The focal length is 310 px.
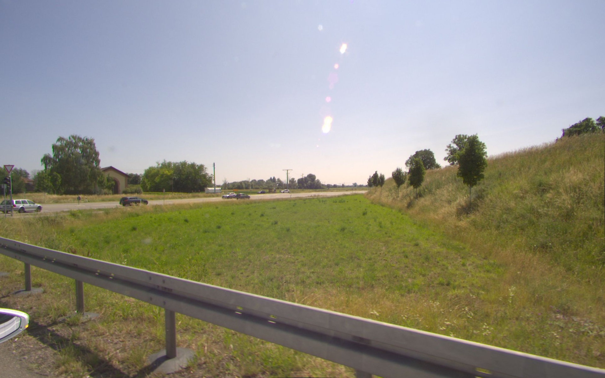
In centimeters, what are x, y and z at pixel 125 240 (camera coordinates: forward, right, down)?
(2065, -1186, 295)

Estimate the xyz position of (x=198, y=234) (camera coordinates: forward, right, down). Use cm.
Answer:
(2238, -757, 280)

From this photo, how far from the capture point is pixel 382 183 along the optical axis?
70146 millimetres

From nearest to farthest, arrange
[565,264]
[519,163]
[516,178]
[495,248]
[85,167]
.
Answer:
[565,264] < [495,248] < [516,178] < [519,163] < [85,167]

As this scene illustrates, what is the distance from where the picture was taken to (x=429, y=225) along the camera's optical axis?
996 inches

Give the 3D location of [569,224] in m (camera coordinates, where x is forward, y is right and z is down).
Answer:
(13.85, 11.94, 1.28)

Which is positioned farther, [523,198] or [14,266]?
[523,198]

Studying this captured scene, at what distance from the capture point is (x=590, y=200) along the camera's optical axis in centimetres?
1439

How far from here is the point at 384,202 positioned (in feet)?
169

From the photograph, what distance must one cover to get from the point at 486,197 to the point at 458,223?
17.8 ft

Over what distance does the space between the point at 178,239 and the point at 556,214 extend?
20993 millimetres

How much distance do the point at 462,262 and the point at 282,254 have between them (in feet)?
29.7

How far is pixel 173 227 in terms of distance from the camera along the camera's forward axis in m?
28.7

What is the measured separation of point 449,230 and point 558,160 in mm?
8866

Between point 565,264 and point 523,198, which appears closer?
point 565,264

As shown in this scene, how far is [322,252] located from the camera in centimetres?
1746

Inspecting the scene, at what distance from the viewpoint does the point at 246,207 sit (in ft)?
170

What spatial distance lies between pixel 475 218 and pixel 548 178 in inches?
181

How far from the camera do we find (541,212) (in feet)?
52.9

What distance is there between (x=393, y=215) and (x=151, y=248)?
90.3ft

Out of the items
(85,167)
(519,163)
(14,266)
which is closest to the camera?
(14,266)

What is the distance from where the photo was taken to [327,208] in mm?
50262

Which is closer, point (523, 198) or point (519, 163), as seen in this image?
point (523, 198)
